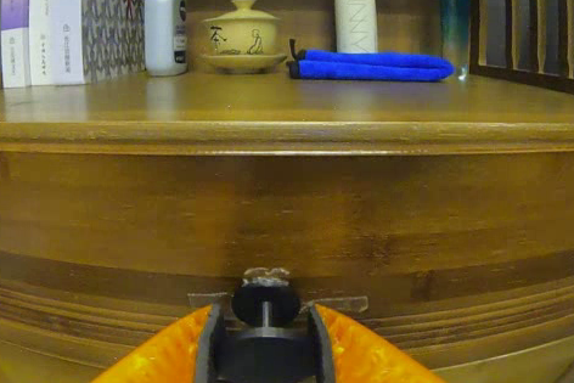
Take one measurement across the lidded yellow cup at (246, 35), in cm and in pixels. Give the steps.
Physical size ≈ 7.0 cm
Edge pixels: (206, 35), (277, 35)
Size in pixels = 277 - 206 = 71 px
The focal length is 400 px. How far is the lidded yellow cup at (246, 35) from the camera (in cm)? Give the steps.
Distance from the camera = focal length × physical size / size in pixels = 400 × 7.0 / 71 = 39.4 cm
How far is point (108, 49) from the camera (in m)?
0.370
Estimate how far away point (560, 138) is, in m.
0.151
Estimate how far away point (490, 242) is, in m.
0.156
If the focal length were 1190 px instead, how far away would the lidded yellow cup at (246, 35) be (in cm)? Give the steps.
Distance from the camera = focal length × physical size / size in pixels = 1190 × 7.0 / 71 = 117.3 cm
